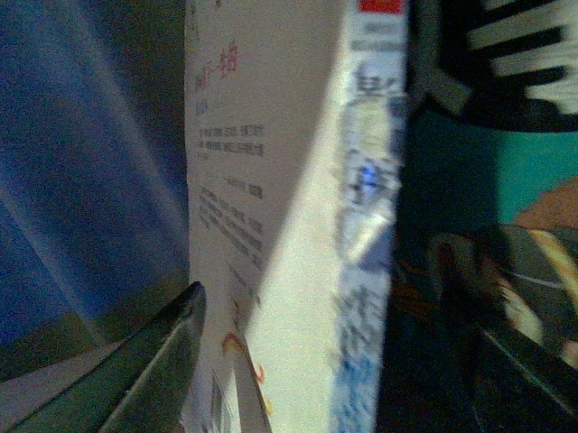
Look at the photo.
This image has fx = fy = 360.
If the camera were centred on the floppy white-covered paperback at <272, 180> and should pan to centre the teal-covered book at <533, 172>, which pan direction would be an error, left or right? Left.
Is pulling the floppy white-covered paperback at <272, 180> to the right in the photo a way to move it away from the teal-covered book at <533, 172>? No.
